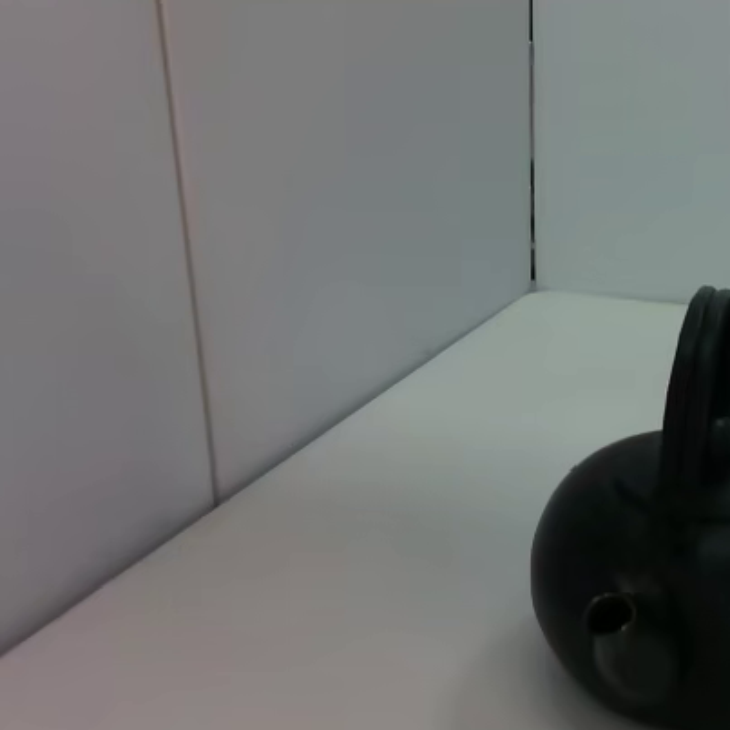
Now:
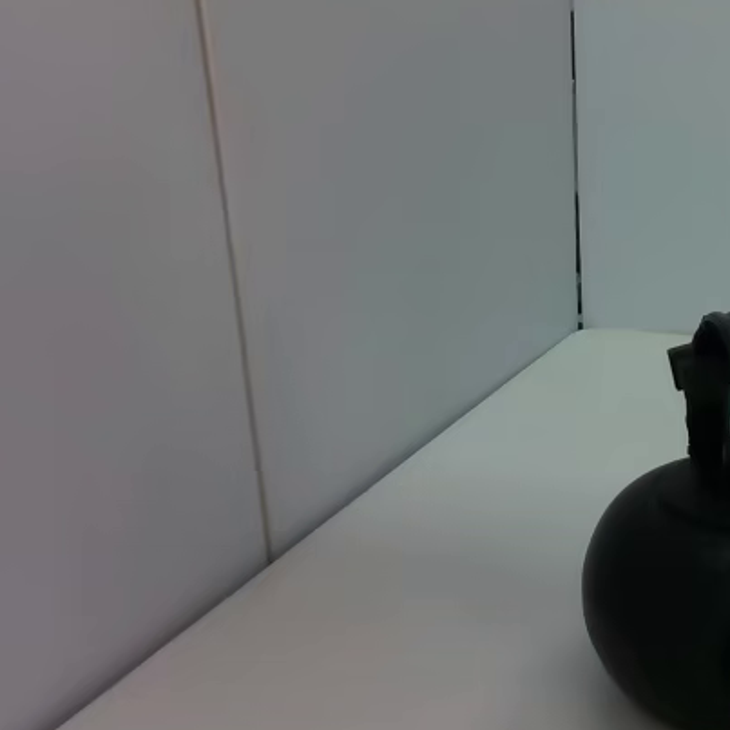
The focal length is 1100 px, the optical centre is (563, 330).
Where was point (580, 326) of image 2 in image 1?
[535, 288]
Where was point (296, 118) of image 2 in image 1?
[249, 65]
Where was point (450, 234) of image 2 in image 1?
[403, 190]
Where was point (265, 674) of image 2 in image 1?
[208, 610]
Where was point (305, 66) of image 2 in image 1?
[260, 13]
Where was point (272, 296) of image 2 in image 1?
[223, 242]
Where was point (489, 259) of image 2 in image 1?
[443, 217]
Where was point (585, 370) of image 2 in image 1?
[536, 330]
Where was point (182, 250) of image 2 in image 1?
[132, 192]
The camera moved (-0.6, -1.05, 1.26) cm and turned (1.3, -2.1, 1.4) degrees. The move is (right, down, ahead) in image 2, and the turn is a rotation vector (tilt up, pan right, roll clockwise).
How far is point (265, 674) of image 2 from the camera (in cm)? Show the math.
In image 1: (208, 610)
Lens distortion: small
Corrected for the turn = (208, 610) rotated by (-1.3, 2.1, -1.4) degrees = (257, 642)
Shift in y = 642 - 674 = -32 px
Pixels from centre = 642 - 330 = 312 px
Depth = (focal length × move down - pixels from centre × move ahead) / shift = (1100 × (-1.05) - 312 × 1.26) / (-32) = (-1155 - 393.12) / (-32) = -1548.12 / (-32) = 48.4 cm
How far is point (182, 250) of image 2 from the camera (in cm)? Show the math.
In image 1: (132, 192)
Lens distortion: small
Corrected for the turn = (132, 192) rotated by (-1.3, 2.1, -1.4) degrees = (176, 229)
Shift in y = 229 - 250 = -21 px
Pixels from centre = 229 - 330 = -101 px
Depth = (focal length × move down - pixels from centre × move ahead) / shift = (1100 × (-1.05) - (-101) × 1.26) / (-21) = (-1155 - (-127.26)) / (-21) = -1027.74 / (-21) = 48.9 cm
